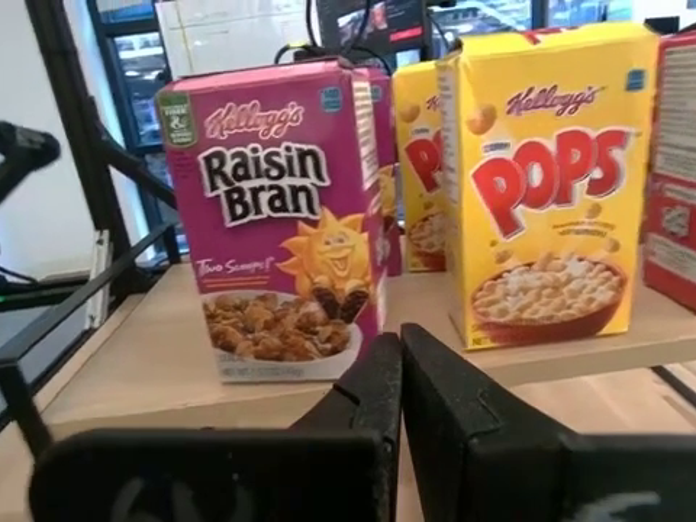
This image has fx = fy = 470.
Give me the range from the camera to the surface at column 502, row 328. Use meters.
Roughly 0.204 m.
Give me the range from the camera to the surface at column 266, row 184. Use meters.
Roughly 0.175 m.
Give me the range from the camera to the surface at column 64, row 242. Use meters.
Roughly 3.138 m.
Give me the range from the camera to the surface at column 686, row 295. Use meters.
Roughly 0.219 m.
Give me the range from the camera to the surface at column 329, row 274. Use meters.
Roughly 0.184 m.
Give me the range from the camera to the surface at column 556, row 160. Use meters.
Roughly 0.180 m.
